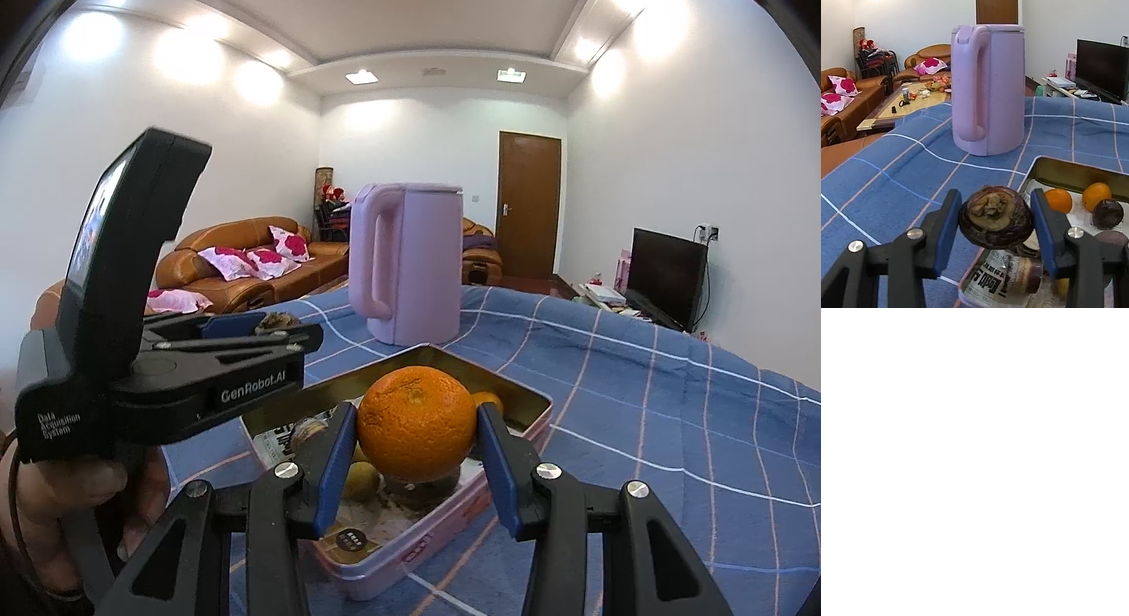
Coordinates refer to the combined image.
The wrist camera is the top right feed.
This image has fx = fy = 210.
Is it the case that the tall pink kettle at (988, 91) is closer to the camera than the dark purple mangosteen at (996, 222)? Return a boolean. false
Pick the nearer of point (1126, 41) and the blue checked tablecloth at (867, 181). The blue checked tablecloth at (867, 181) is closest.
Which of point (928, 172) and point (883, 52) is at the front, depth-wise? The closer one is point (928, 172).
Find the depth of point (1114, 9). (in m) 1.170 m or so.
How far off is point (1083, 55) from whoever took this picture? (in m) Looks like 1.638 m.
Which is nearest the camera out of point (1114, 256) and point (973, 257)? Point (1114, 256), by the look of it.
